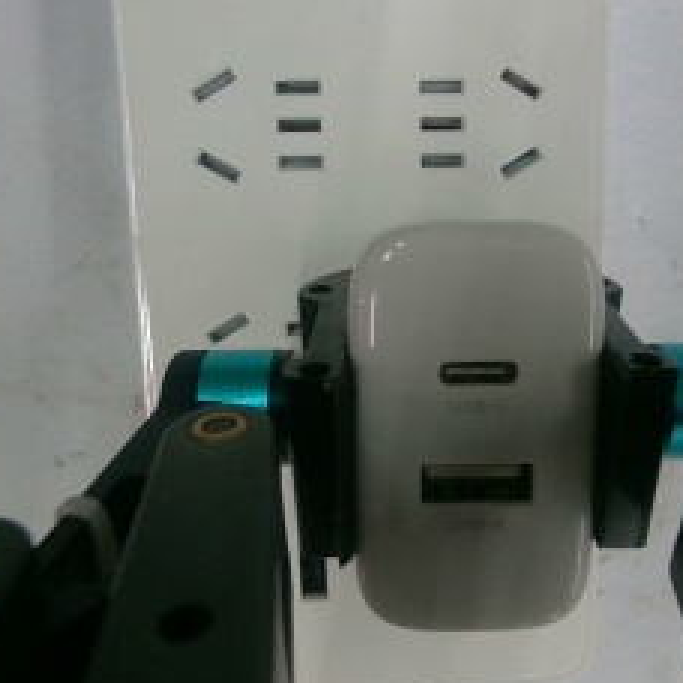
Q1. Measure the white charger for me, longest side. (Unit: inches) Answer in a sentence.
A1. Measured along its longest side, the white charger is about 2.3 in.

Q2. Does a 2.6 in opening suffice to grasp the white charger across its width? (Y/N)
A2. Y

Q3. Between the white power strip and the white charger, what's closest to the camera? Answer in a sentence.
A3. Weighing the white power strip against the white charger for camera distance, the nearer is the white charger.

